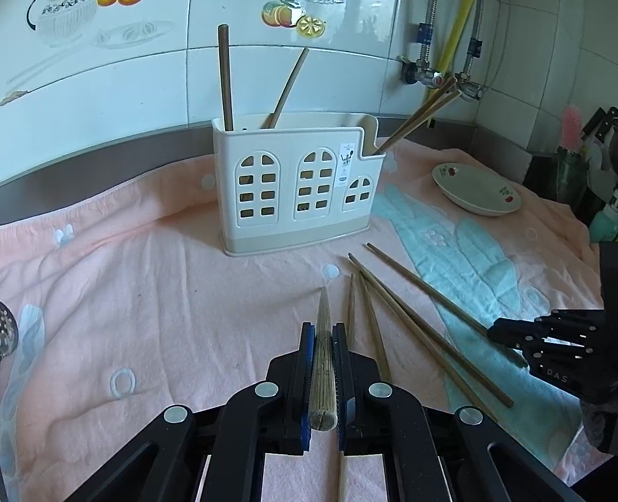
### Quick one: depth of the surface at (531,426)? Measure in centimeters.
17.3

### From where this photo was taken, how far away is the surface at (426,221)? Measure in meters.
0.422

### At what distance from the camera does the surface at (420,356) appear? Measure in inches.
9.4

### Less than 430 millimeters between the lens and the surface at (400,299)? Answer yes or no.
yes

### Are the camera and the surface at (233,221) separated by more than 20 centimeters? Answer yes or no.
yes

